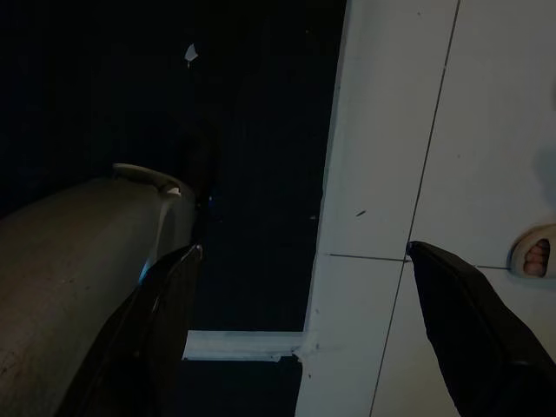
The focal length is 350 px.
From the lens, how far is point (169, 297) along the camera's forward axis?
84mm

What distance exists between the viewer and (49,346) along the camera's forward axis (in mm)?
94

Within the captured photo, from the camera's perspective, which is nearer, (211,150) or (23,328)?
(23,328)

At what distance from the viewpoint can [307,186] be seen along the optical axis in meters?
0.621

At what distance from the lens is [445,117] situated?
622 mm

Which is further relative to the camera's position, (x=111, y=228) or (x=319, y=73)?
(x=319, y=73)

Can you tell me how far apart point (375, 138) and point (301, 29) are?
0.217 m

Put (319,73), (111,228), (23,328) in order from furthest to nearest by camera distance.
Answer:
(319,73), (111,228), (23,328)

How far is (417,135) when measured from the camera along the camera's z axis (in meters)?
0.624

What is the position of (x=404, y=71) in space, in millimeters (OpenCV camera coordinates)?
(214, -222, 589)

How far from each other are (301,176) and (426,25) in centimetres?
32.1

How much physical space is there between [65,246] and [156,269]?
0.052 meters

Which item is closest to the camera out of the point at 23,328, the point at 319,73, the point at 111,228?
the point at 23,328

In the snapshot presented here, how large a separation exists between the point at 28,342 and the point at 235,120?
51.4 centimetres

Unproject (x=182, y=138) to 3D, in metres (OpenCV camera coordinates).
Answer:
(-0.154, -0.106, 0.575)

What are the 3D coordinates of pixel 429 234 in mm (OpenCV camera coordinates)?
(295, 61, 677)

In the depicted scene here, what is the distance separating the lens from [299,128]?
0.591m

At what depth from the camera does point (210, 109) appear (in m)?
0.568

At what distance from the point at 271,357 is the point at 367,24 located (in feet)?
2.064

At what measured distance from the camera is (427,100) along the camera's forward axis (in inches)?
23.96

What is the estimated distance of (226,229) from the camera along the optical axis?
622 millimetres

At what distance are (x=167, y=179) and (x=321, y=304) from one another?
52.1 cm

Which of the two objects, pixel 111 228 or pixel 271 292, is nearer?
pixel 111 228
